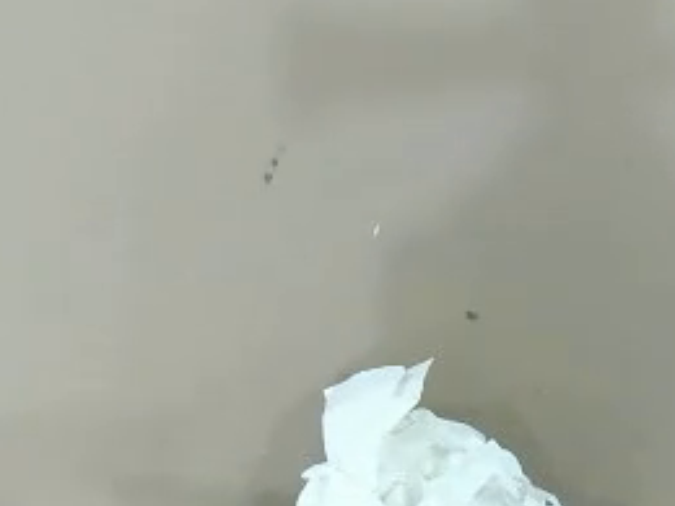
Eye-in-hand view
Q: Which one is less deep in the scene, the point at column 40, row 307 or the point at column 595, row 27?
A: The point at column 595, row 27
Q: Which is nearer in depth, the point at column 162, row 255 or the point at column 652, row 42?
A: The point at column 652, row 42
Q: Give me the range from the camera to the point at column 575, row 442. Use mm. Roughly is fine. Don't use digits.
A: One hundred thirty-seven millimetres
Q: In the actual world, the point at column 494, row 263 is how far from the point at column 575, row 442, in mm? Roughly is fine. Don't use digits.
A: Thirty millimetres
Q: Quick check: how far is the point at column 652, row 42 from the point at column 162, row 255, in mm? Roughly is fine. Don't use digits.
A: Seventy-nine millimetres
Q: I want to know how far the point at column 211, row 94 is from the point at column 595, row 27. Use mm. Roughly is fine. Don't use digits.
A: Fifty-five millimetres
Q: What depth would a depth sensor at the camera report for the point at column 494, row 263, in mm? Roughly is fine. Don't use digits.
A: One hundred thirty-four millimetres
